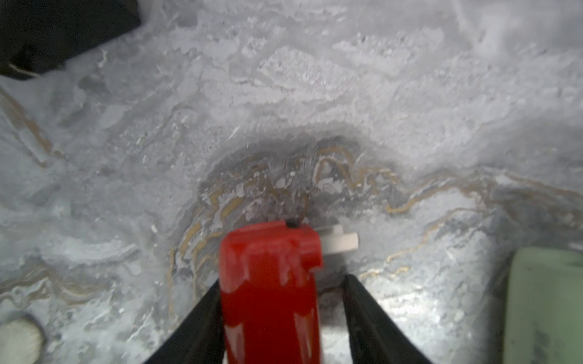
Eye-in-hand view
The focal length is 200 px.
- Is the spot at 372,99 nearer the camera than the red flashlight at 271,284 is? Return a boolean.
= false
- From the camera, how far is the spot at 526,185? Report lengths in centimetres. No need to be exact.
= 9
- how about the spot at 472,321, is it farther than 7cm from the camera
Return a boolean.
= true
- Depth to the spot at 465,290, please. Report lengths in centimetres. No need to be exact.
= 9
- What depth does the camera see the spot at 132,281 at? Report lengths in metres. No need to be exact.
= 0.11
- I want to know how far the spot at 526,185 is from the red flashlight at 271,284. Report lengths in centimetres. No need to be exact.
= 11
